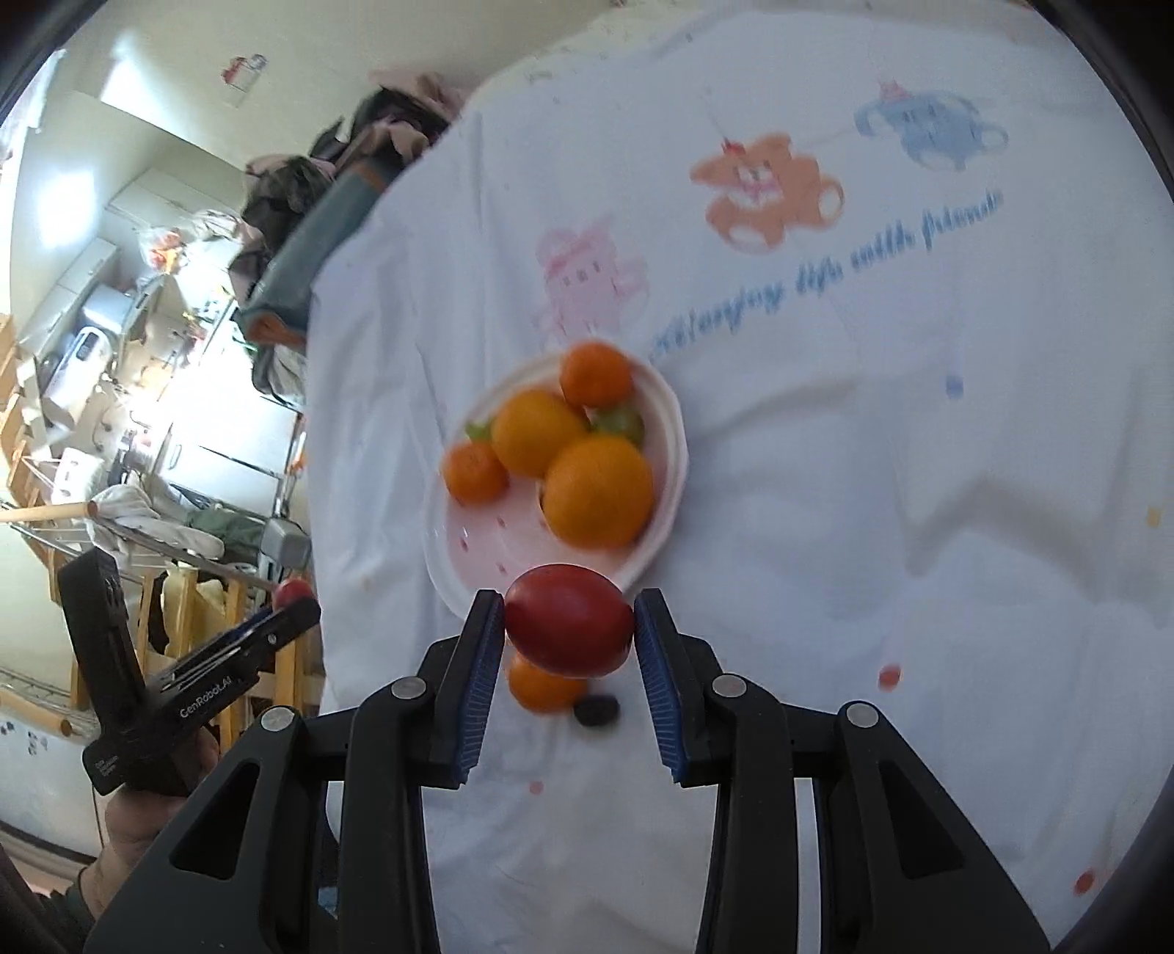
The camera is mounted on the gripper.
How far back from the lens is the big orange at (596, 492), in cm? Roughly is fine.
22 centimeters
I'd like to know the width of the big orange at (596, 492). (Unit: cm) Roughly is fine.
6 centimeters
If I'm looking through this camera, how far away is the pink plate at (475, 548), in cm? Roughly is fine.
31 centimeters
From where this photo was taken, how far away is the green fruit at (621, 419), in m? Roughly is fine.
0.26 meters
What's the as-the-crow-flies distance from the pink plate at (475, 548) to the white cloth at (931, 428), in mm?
289 millimeters
